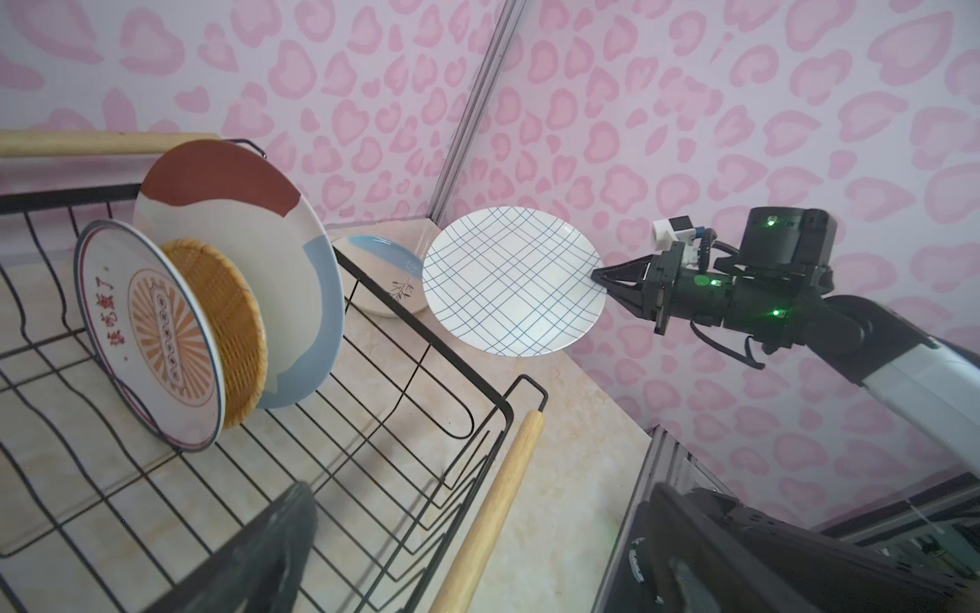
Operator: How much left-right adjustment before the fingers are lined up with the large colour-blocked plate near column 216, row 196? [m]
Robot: Left 0.241 meters
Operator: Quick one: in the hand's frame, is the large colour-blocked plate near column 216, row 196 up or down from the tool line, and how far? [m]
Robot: Up 0.030 meters
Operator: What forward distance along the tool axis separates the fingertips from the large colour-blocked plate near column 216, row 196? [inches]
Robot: About 10.7 inches
